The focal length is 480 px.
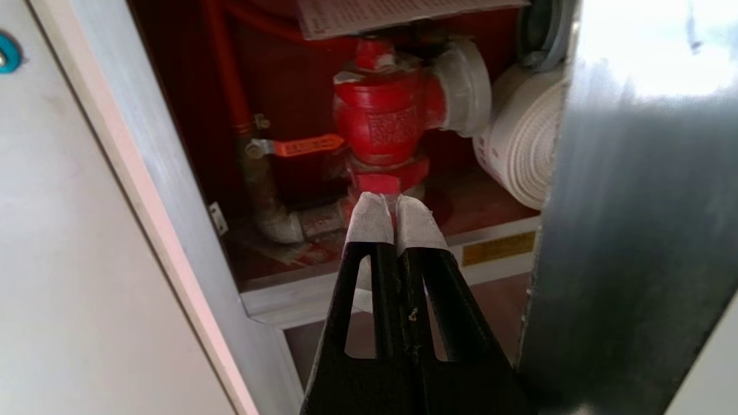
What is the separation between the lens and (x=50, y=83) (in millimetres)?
573

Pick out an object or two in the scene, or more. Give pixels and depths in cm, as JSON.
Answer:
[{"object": "inspection card", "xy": [404, 0], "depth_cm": 45.7}, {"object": "rolled white hose", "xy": [526, 155], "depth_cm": 56.8}, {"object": "red valve", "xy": [386, 122], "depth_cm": 50.2}]

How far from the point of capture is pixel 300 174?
64.8 centimetres

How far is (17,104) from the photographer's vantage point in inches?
22.72

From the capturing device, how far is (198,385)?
0.96 metres

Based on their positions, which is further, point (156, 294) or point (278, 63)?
point (156, 294)

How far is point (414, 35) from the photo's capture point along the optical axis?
0.54 m

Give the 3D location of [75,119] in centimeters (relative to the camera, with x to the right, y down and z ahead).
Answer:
(-37.6, -11.3, 60.3)

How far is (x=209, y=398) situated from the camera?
0.99 metres

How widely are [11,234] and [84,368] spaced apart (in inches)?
12.67

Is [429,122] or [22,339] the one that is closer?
[429,122]

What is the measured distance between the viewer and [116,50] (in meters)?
0.37

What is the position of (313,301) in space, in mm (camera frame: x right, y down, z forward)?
(-67, 114, 575)

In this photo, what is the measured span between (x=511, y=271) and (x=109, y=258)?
23.72 inches

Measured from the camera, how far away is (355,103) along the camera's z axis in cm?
50.0

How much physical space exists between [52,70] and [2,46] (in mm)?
52

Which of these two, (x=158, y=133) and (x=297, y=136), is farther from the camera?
(x=297, y=136)

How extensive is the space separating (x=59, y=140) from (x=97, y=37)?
0.33 metres
